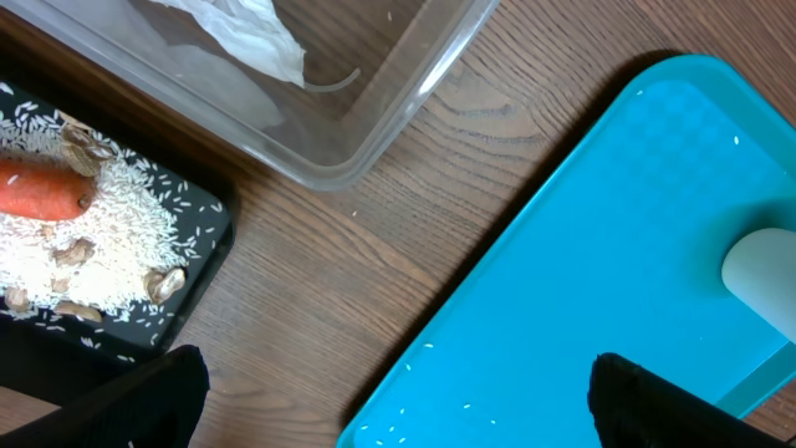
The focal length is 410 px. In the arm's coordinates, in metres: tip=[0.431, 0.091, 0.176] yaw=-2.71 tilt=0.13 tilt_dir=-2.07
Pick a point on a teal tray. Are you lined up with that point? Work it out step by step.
Teal tray: pixel (592, 281)
Where the gripper would land: (368, 174)
Gap right in the image: about 0.166 m
Gap up in the image: about -0.083 m
Image right, in the arm's axes = (cos(yaw), sin(yaw)) = (cos(-2.71), sin(-2.71)) = (-0.908, -0.418)
Image up, in the arm's axes = (-sin(yaw), cos(yaw)) = (0.418, -0.908)
Move = gap right * image right + gap up * image up = 0.166 * (-0.908, -0.418) + (-0.083) * (0.418, -0.908) = (-0.185, 0.006) m
Target = tip + move = (0.431, 0.091) + (-0.185, 0.006) = (0.246, 0.097) m
Distance to move = sqrt((-0.185)^2 + 0.006^2) = 0.185 m
Lined up (within 0.02 m)? 0.185 >= 0.02, so no
